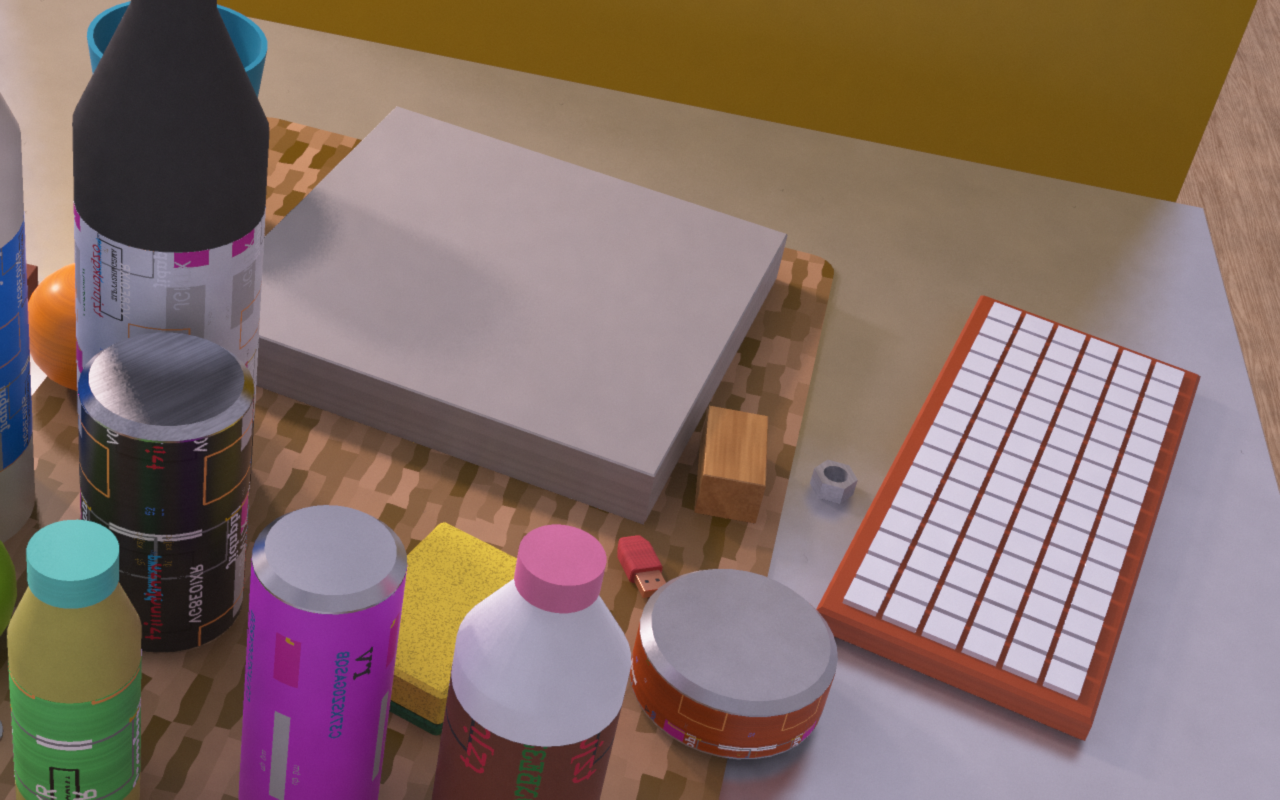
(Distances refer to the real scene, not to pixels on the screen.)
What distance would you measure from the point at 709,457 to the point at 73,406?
301 millimetres

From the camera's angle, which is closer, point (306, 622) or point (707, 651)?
point (306, 622)

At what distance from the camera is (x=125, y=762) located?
0.68 metres

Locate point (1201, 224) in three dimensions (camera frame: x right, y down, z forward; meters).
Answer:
(0.362, -0.113, 1.208)

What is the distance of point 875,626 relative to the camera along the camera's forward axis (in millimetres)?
840

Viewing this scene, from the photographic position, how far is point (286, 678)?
648 mm

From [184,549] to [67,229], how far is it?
327mm

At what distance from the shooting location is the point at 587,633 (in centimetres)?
64.0

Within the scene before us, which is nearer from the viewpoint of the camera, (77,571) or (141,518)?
(77,571)

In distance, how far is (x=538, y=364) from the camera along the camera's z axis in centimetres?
91.7

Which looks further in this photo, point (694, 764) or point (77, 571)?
point (694, 764)

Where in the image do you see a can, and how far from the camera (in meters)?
(732, 663), 0.773 meters

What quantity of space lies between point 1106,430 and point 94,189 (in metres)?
0.53

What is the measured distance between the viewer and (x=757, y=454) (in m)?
0.90

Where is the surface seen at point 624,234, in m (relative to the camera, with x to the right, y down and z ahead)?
(-0.008, -0.090, 1.022)

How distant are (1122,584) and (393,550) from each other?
1.309 feet

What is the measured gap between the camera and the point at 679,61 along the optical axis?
1.30 metres

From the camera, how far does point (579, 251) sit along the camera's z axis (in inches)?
39.41
